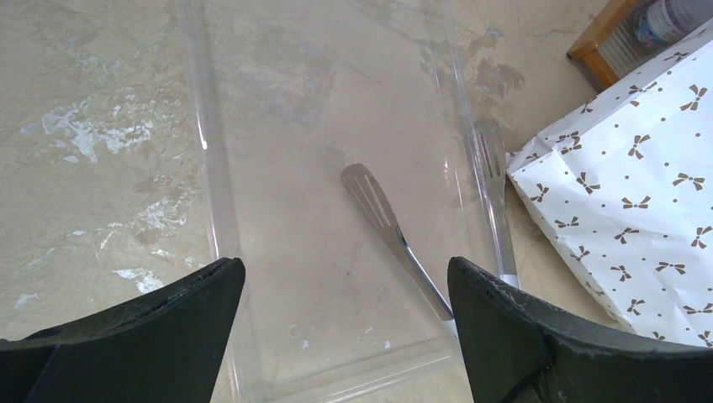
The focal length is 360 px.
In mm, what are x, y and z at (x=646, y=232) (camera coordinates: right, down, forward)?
(218, 21, 273)

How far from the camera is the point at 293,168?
0.303 metres

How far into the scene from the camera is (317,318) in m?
0.295

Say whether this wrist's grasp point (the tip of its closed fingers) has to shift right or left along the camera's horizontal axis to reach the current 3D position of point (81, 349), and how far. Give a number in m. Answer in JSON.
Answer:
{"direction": "left", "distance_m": 0.043}

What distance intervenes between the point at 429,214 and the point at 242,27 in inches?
9.07

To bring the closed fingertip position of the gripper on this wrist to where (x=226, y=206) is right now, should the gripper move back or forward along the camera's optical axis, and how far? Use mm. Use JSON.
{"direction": "forward", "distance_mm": 135}

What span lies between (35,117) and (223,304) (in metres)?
0.237

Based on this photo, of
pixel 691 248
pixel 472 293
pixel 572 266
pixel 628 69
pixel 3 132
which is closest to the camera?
pixel 472 293

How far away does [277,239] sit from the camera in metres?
0.293

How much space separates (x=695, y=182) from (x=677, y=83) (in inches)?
2.80

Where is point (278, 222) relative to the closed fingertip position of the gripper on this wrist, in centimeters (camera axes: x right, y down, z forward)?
(-6.0, -0.9, 14.6)

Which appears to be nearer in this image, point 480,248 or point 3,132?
point 3,132

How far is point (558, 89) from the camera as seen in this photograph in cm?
40.6

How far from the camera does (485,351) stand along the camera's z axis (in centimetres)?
10.5

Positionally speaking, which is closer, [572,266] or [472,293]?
[472,293]

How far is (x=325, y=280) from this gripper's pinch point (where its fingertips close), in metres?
0.159

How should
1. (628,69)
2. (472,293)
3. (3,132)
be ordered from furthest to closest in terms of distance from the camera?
(628,69) > (3,132) > (472,293)

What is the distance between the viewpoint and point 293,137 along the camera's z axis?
30.7 cm

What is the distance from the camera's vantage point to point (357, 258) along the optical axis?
31.2cm

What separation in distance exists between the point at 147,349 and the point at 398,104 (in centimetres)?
30.0

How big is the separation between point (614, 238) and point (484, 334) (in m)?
0.247

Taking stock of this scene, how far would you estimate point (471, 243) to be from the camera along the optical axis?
348mm

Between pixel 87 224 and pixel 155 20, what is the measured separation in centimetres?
16.5

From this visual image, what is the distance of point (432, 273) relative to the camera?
332 mm

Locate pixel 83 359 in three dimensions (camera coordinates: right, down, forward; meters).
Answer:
(-0.051, 0.028, 0.066)

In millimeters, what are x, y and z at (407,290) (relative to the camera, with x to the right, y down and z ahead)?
(41, 76, 322)

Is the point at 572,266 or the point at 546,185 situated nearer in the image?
the point at 546,185
